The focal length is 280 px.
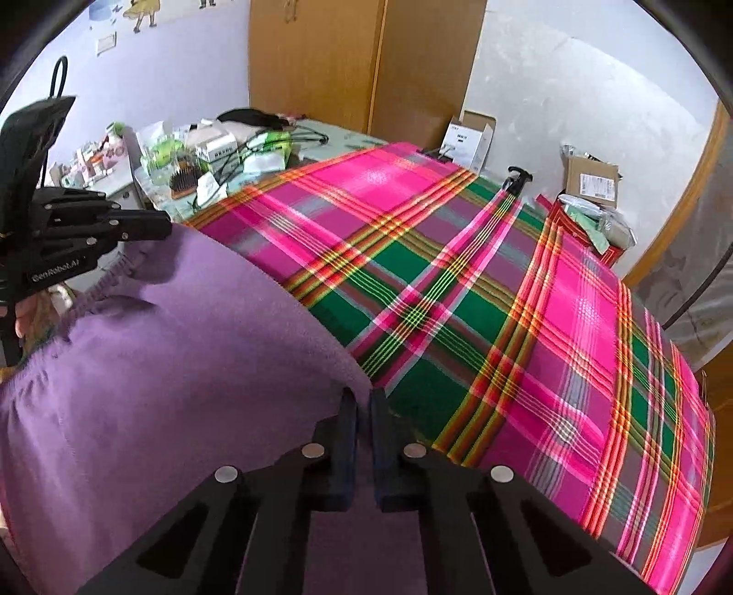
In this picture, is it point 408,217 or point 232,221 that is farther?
point 408,217

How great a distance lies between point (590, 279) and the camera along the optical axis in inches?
9.73

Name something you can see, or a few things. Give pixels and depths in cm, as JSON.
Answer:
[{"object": "garment", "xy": [161, 366], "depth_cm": 13.4}]

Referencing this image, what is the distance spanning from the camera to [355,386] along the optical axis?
0.119 m

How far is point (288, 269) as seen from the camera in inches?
7.99

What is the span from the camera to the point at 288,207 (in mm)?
250

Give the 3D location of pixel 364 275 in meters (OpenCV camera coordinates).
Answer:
(0.001, -0.034, 0.206)

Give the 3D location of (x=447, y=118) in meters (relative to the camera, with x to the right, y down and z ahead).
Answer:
(0.344, -0.834, 0.899)

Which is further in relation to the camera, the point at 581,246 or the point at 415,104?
the point at 415,104

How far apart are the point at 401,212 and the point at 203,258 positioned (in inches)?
7.32

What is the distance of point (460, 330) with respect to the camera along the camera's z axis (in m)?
0.185

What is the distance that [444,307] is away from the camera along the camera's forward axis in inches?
7.73

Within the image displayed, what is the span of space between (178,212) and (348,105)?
60.3 centimetres

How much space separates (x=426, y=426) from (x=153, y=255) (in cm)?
22.3

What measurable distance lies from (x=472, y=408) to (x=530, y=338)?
0.081m

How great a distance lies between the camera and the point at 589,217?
2.080 feet

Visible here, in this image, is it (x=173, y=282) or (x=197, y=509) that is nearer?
(x=197, y=509)

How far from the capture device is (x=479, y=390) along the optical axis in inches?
6.32
